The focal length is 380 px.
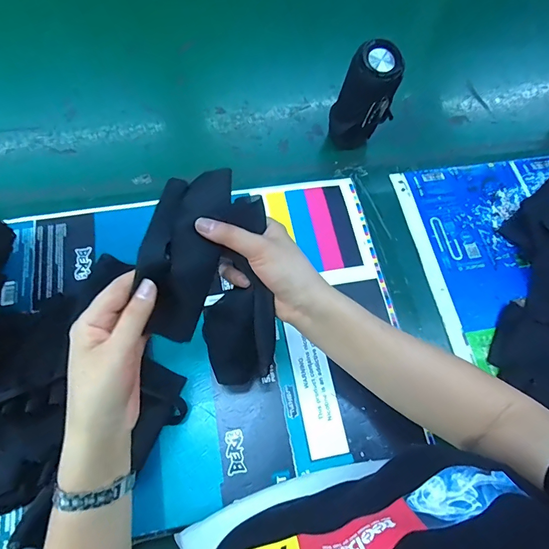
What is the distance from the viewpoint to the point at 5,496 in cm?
33.9

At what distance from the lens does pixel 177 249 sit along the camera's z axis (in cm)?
33.0

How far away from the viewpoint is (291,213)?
1.686 ft

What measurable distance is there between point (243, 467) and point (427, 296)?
295 millimetres

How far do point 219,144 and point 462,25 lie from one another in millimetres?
697

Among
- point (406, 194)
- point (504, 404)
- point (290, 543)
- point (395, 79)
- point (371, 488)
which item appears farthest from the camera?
point (406, 194)

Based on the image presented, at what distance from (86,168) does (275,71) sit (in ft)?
1.125

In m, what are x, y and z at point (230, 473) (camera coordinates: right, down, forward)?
(-0.045, 0.204, 0.390)

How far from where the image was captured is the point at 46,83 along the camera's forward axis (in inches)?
23.94

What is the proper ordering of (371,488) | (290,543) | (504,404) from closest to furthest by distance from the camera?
(290,543) → (504,404) → (371,488)

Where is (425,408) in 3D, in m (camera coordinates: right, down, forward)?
(0.140, 0.125, 0.354)

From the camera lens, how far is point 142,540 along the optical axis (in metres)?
0.361

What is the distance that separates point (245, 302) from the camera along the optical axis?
357 millimetres

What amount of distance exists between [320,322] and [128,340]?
163mm

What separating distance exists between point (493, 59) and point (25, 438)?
3.561 feet

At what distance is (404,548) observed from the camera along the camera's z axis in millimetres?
203

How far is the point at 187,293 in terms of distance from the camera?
33.6 cm

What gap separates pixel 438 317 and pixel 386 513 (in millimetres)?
286

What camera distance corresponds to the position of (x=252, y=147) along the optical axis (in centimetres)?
56.7

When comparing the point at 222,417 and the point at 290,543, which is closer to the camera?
the point at 290,543

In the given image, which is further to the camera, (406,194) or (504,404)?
(406,194)

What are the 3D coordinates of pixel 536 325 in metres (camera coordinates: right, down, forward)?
(0.320, 0.062, 0.464)

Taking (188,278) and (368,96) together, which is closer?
(188,278)
